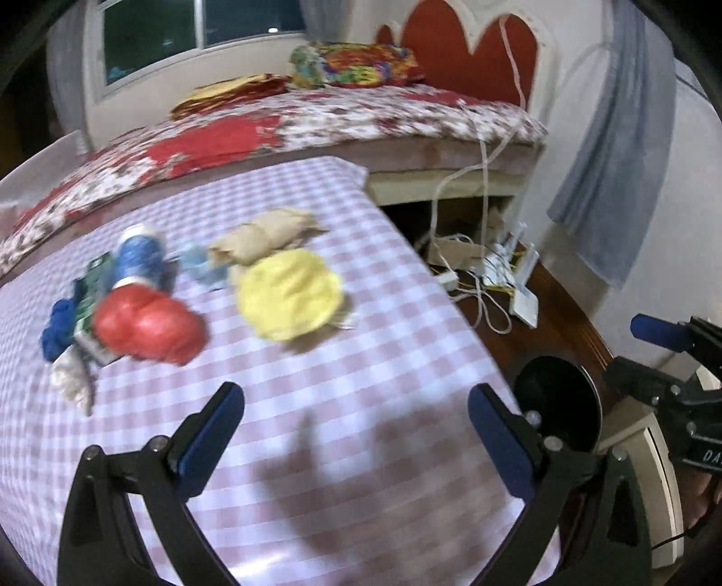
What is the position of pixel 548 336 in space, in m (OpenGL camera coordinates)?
(0.638, -0.090, -0.739)

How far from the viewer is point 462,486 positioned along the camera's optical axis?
13.9 centimetres

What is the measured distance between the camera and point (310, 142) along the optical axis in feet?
1.570

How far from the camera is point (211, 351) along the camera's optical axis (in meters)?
0.211

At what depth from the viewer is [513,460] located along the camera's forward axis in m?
0.068

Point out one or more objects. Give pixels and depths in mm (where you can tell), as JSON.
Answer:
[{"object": "red crumpled bag", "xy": [149, 327], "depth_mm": 180}, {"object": "checked tablecloth", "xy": [343, 374], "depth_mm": 197}, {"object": "blue scrap", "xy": [57, 327]}, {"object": "blue bottle", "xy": [136, 257], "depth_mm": 216}, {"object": "yellow crumpled wrapper", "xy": [289, 295], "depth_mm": 188}, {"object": "brown paper wad", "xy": [266, 235], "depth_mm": 257}]

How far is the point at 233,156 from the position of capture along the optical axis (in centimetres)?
44.7

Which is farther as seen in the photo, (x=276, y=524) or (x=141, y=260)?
(x=141, y=260)

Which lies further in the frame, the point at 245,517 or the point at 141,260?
the point at 141,260

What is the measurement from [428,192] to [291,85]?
1.054m

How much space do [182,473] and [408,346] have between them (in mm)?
178

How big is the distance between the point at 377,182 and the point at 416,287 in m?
0.471

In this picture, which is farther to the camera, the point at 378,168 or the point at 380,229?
the point at 378,168

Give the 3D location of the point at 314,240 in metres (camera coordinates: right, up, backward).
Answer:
(-0.044, 0.077, -0.301)

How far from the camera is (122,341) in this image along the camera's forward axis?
173 mm

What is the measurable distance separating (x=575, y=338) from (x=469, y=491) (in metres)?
0.896

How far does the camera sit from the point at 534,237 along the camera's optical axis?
0.849 m

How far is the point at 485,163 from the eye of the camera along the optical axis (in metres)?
0.613
